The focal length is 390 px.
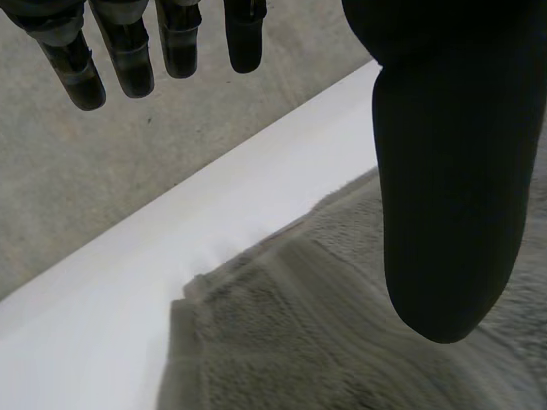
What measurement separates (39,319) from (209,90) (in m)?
0.373

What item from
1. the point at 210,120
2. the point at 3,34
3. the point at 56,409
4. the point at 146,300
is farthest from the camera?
the point at 210,120

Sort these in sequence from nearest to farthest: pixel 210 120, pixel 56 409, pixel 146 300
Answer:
pixel 56 409
pixel 146 300
pixel 210 120

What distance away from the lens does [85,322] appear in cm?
36.0

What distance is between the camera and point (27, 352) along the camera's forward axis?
36.5cm

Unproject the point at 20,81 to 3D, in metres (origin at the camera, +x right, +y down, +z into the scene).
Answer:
(-0.319, -0.156, 0.484)

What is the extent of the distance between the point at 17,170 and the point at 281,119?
0.379 meters

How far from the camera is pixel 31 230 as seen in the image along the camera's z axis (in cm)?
52.8

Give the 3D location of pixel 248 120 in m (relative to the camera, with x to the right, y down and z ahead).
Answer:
(-0.039, -0.130, 0.609)

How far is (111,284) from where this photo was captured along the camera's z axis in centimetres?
40.1

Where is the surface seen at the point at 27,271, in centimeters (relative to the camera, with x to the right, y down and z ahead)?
(-34.9, 9.4, 53.8)

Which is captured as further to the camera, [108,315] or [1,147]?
[1,147]

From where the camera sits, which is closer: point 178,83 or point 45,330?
point 45,330

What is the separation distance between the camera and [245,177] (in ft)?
1.578

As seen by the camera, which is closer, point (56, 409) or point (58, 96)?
point (56, 409)

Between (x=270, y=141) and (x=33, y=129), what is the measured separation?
0.314 metres

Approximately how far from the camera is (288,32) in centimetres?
60.1

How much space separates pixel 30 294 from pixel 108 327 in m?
0.239

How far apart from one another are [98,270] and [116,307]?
114mm

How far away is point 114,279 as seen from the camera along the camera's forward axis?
1.338 feet

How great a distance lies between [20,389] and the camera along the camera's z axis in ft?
1.039

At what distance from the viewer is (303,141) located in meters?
0.495

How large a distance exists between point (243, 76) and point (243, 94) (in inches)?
1.02
